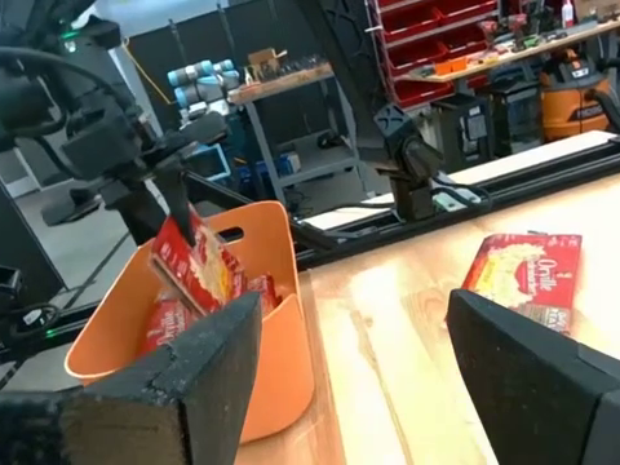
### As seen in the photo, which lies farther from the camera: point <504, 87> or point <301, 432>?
point <504, 87>

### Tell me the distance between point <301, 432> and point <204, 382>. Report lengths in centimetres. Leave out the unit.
30.8

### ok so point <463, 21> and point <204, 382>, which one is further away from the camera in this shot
point <463, 21>

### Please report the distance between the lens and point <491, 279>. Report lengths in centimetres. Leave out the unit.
42.4

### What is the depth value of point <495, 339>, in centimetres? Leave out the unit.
8.2

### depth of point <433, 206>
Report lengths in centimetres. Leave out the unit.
57.6

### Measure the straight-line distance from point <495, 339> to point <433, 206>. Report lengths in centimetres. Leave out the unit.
51.5

